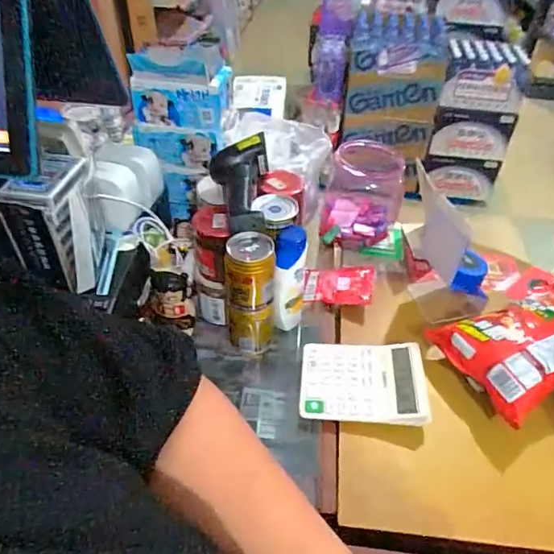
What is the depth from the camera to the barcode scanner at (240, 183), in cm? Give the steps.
Opposite edges: (238, 141), (238, 233)
Real size parallel to the image plane ≈ 12.4 cm
Size in pixels = 233 − 141 = 92 px
Focal length ≈ 470 px
Distance from the camera = focal length × real size / size in pixels = 470 × 12.4 / 92 = 63.3 cm
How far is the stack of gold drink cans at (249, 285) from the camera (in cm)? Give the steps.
Opposite edges: (249, 231), (249, 352)
Real size parallel to the image plane ≈ 16.3 cm
Size in pixels = 352 − 231 = 121 px
Distance from the camera = focal length × real size / size in pixels = 470 × 16.3 / 121 = 63.3 cm
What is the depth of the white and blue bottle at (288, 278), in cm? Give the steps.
Opposite edges: (292, 225), (287, 331)
Real size parallel to the image plane ≈ 15.0 cm
Size in pixels = √((292 − 287)² + (331 − 225)²) = 106 px
Distance from the camera = focal length × real size / size in pixels = 470 × 15.0 / 106 = 66.5 cm
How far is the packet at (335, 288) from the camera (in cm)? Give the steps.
Opposite edges: (303, 286), (374, 285)
Real size parallel to the image plane ≈ 11.5 cm
Size in pixels = √((374 − 303)² + (286 − 285)²) = 71 px
Distance from the camera = focal length × real size / size in pixels = 470 × 11.5 / 71 = 76.1 cm
